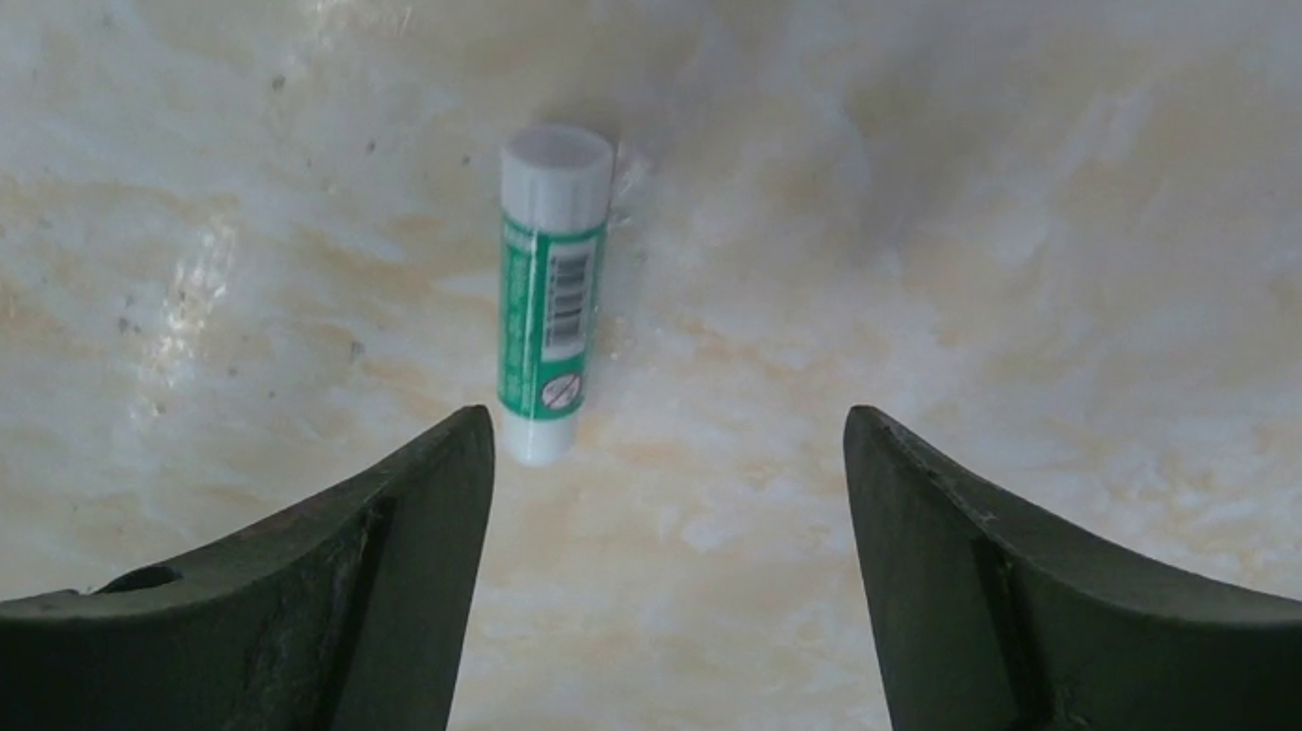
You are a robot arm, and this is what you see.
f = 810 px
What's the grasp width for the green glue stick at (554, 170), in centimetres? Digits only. 2
